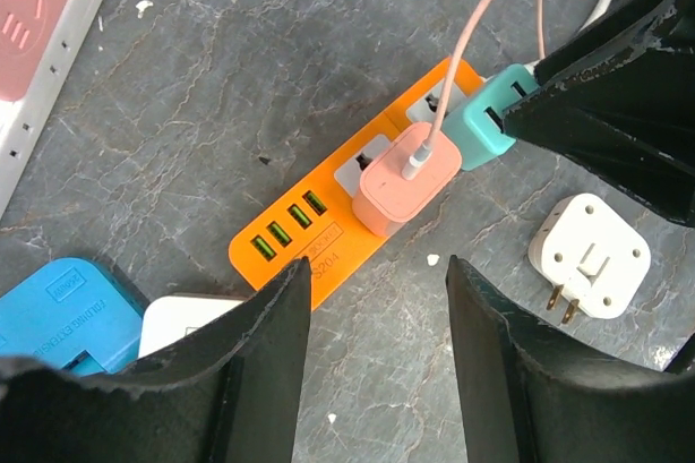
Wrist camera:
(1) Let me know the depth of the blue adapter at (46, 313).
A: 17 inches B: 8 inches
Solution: B: 8 inches
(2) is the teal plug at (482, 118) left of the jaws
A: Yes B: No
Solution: B: No
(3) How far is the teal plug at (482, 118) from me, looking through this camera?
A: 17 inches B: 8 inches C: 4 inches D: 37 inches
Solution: B: 8 inches
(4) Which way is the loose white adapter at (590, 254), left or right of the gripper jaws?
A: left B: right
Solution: B: right
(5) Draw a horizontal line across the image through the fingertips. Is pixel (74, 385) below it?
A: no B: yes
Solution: B: yes
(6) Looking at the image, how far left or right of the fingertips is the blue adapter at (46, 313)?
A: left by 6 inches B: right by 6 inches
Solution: A: left by 6 inches
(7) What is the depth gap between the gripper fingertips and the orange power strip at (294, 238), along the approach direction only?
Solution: 2 inches
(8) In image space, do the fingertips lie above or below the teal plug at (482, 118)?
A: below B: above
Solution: A: below
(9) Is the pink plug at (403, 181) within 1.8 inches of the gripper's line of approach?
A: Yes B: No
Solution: A: Yes
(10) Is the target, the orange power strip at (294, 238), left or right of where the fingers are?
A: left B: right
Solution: A: left
